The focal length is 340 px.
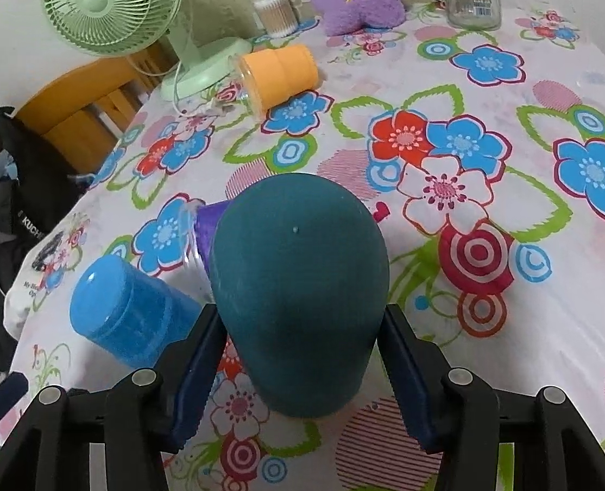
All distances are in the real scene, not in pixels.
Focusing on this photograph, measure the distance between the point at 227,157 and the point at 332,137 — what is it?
110 mm

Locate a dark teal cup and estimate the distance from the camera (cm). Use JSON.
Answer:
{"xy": [298, 284], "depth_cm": 8.3}

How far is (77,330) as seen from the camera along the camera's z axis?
0.15m

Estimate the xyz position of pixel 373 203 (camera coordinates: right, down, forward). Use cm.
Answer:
(5.0, -2.9, 23.1)

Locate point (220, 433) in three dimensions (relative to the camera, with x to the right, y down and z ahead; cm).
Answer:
(-5.0, 11.7, 18.0)

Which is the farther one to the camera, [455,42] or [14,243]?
[14,243]

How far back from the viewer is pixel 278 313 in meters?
0.08

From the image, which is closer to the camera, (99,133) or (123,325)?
(123,325)

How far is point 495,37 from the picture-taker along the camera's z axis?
30.2 cm

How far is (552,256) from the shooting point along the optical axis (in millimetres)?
164

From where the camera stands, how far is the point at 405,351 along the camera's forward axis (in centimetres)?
8.6

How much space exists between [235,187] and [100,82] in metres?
0.59

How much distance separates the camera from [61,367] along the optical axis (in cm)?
25.2

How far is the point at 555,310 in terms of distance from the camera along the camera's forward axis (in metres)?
0.15

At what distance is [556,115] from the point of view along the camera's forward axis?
21.4cm

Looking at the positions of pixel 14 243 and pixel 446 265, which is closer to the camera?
pixel 446 265

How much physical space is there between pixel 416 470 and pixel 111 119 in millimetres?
883

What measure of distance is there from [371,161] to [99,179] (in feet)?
1.29
